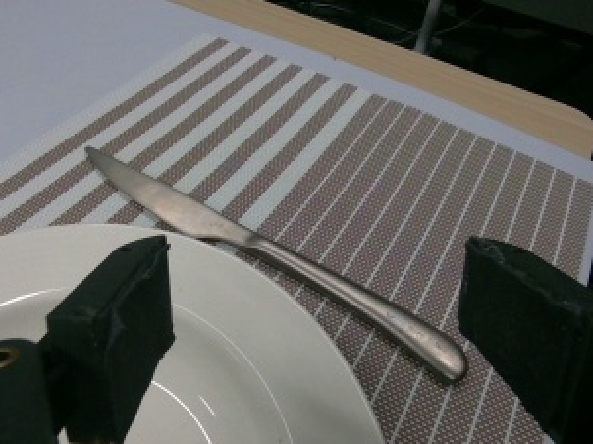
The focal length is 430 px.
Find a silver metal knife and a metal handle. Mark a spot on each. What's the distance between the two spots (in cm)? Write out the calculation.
Silver metal knife: at (175, 209), depth ≈ 22.5 cm
Metal handle: at (427, 342), depth ≈ 18.3 cm
Offset in the image plane ≈ 13.2 cm
Depth offset = 22.5 - 18.3 = 4.2 cm
Total distance = √(offset in the image plane² + depth offset²) = √(13.2² + 4.2²) = 13.9 cm
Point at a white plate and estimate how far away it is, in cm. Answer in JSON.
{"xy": [254, 405], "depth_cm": 14.5}
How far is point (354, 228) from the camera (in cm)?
22.6
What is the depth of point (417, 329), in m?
0.186
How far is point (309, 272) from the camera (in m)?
0.203
